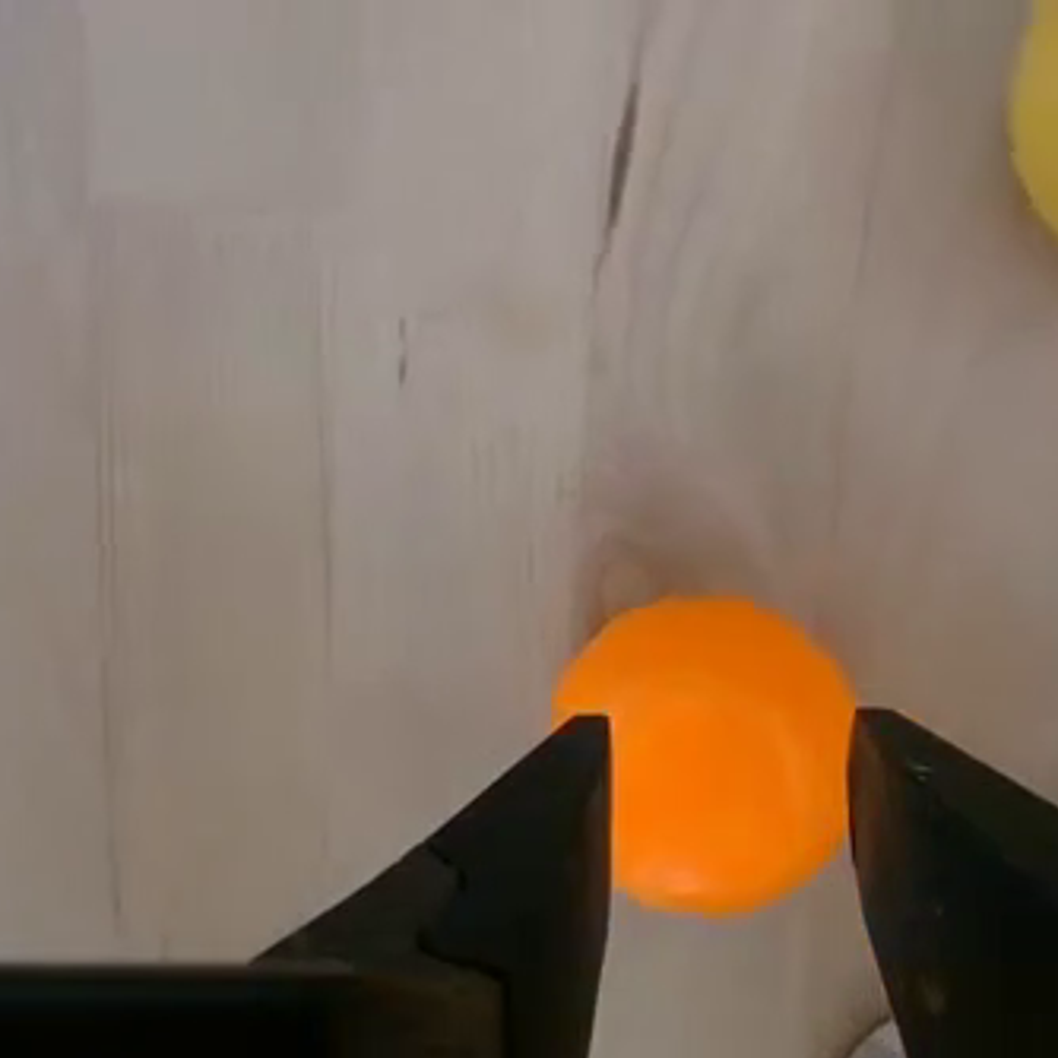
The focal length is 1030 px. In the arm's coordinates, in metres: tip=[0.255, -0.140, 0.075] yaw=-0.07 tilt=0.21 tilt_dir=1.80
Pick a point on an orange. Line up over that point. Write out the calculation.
Orange: pixel (704, 752)
Where the gripper would land: (699, 659)
Error right in the picture ≈ 0.001 m
Error up in the picture ≈ -0.012 m
Picture right, in the arm's axes = (cos(yaw), sin(yaw)) = (cos(-0.07), sin(-0.07)) = (0.998, -0.070)
Picture up, in the arm's axes = (-sin(yaw), cos(yaw)) = (0.070, 0.998)
Move = error right * picture right + error up * picture up = 0.001 * (0.998, -0.070) + (-0.012) * (0.070, 0.998) = (0.000, -0.012) m
New position = tip + move = (0.255, -0.140) + (0.000, -0.012) = (0.255, -0.152) m
Distance to move = sqrt(0.000^2 + (-0.012)^2) = 0.012 m
Lined up before the move (within 0.02 m)? 0.012 < 0.02, so yes
